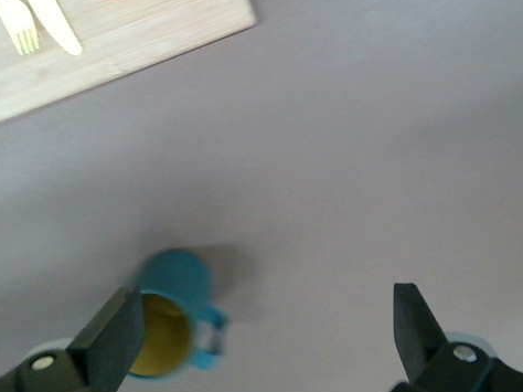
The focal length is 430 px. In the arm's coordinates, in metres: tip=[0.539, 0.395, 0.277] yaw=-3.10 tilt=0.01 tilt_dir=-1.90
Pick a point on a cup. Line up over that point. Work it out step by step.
Cup: pixel (173, 283)
Where the gripper would land: (283, 165)
Gap right in the image ≈ -0.097 m
Gap up in the image ≈ -0.089 m
Image right, in the arm's axes = (cos(yaw), sin(yaw)) = (cos(-3.10), sin(-3.10)) = (-0.999, -0.042)
Image up, in the arm's axes = (-sin(yaw), cos(yaw)) = (0.042, -0.999)
Move = gap right · image right + gap up · image up = -0.097 · (-0.999, -0.042) + (-0.089) · (0.042, -0.999) = (0.093, 0.093) m
Target = tip + move = (0.539, 0.395) + (0.093, 0.093) = (0.632, 0.488) m
Distance to move = √(0.093² + 0.093²) = 0.132 m
Lined up to begin with (within 0.02 m)? 0.132 ≥ 0.02, so no
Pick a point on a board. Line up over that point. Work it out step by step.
Board: pixel (185, 2)
Where the gripper would land: (283, 165)
Gap right in the image ≈ -0.089 m
Gap up in the image ≈ 0.161 m
Image right, in the arm's axes = (cos(yaw), sin(yaw)) = (cos(-3.10), sin(-3.10)) = (-0.999, -0.042)
Image up, in the arm's axes = (-sin(yaw), cos(yaw)) = (0.042, -0.999)
Move = gap right · image right + gap up · image up = -0.089 · (-0.999, -0.042) + 0.161 · (0.042, -0.999) = (0.096, -0.157) m
Target = tip + move = (0.539, 0.395) + (0.096, -0.157) = (0.635, 0.238) m
Distance to move = √(0.096² + (-0.157)²) = 0.184 m
Lined up to begin with (within 0.02 m)? 0.184 ≥ 0.02, so no
